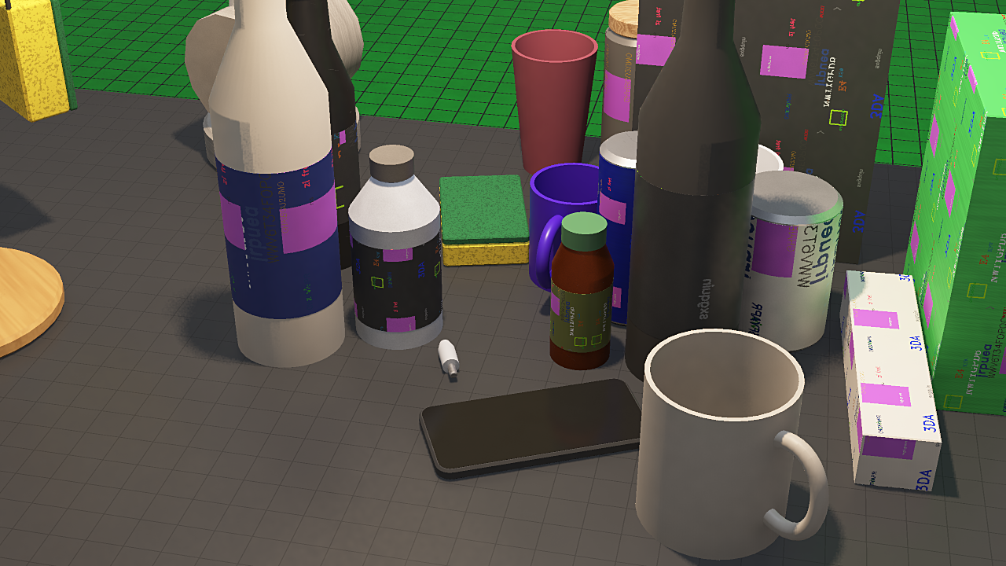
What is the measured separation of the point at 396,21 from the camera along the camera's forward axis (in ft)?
11.414

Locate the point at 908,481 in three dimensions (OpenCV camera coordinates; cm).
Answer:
(24.7, 12.1, 84.2)

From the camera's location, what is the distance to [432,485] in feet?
2.782

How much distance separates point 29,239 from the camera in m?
1.103

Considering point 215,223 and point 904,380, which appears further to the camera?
point 215,223

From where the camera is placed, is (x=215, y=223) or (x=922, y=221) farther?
(x=215, y=223)

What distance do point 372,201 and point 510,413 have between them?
0.169 m

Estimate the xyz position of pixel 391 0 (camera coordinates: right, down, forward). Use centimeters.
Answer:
(-29.0, -73.7, 360.7)

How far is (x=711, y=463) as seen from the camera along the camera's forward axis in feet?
2.483

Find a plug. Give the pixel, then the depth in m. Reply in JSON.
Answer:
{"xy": [448, 358], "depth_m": 0.943}

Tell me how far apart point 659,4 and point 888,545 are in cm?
41.8

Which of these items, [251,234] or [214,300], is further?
[214,300]

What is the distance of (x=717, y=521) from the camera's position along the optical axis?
0.778 metres

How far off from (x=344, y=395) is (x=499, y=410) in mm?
108

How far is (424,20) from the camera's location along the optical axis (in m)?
3.488

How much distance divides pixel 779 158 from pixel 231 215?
396 mm

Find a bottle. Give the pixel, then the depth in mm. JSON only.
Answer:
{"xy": [395, 255], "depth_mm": 931}

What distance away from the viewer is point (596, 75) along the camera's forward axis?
10.472 ft

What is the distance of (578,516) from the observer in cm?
82.4
